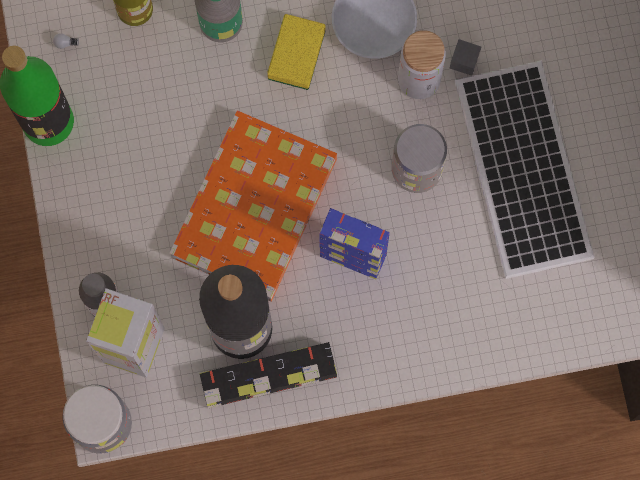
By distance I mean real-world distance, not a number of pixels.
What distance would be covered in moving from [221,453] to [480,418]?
1.602 feet

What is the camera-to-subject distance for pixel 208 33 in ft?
8.906

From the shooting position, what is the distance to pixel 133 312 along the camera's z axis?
2.460 metres

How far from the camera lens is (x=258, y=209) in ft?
8.707

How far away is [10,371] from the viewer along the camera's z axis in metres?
3.523

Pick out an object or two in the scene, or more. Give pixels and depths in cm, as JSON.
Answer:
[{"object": "jar", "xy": [97, 419], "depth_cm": 251.3}, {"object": "box", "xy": [353, 243], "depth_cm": 251.6}]

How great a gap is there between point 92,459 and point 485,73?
78.9 centimetres

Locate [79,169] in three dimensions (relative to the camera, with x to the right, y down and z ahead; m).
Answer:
(-0.347, -0.102, 2.701)

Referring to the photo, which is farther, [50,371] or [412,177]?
[50,371]

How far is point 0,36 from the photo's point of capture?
12.025 ft

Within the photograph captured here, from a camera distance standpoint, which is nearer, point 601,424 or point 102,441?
point 102,441

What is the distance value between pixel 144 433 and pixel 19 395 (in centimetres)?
95.0

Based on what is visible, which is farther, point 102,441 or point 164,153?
point 164,153

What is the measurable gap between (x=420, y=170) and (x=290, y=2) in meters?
0.355

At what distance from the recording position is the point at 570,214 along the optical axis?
2.665m

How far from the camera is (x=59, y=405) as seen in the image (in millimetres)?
3509

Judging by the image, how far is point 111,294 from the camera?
246.5cm

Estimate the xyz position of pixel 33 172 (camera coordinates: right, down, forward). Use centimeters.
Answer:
(-41.4, -9.7, 270.0)
